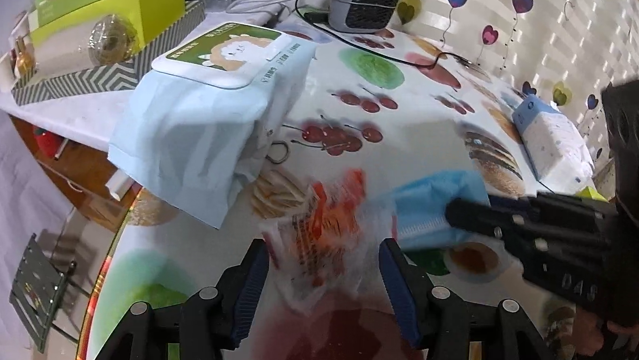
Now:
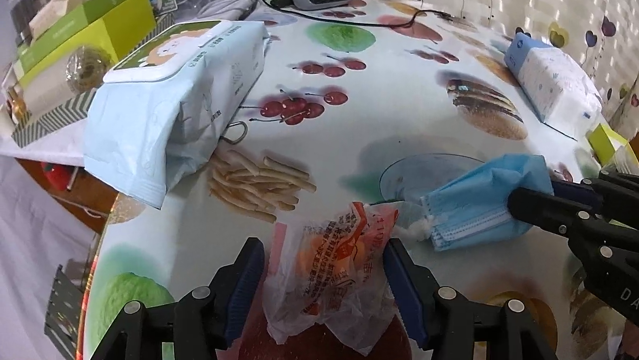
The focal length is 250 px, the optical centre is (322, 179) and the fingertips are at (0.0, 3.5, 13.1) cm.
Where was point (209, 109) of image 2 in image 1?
[265, 127]
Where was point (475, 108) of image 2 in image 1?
[486, 163]
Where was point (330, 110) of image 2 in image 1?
[367, 146]
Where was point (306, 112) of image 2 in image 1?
[346, 145]
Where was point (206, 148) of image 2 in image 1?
[255, 166]
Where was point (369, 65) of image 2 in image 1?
[400, 106]
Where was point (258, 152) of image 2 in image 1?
[301, 177]
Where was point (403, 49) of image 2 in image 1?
[429, 93]
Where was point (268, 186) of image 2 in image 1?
[310, 213]
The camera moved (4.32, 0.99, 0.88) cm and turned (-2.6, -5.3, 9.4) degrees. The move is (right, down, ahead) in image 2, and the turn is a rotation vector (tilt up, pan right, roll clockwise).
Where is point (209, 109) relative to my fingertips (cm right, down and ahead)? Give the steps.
Same point in image 1: (265, 127)
Lens distortion: too large to triangulate
Estimated depth ≈ 13.4 cm
Right of the camera ≈ -6.7 cm
Down from the camera ≈ -4.2 cm
From the fingertips = (right, down, depth) − fingertips = (-6.7, -4.2, 13.4) − (0.0, 3.5, 13.1) = (-6.7, -7.7, 0.3) cm
Would the fingertips close on that exact spot? no
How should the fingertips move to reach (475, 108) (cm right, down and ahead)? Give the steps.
Same point in image 1: (486, 163)
Lens distortion: too large to triangulate
Estimated depth ≈ 19.5 cm
Right of the camera ≈ 14.3 cm
Down from the camera ≈ -6.7 cm
From the fingertips = (right, down, depth) − fingertips = (14.3, -6.7, 19.5) − (0.0, 3.5, 13.1) = (14.3, -10.2, 6.4) cm
Would the fingertips close on that exact spot? no
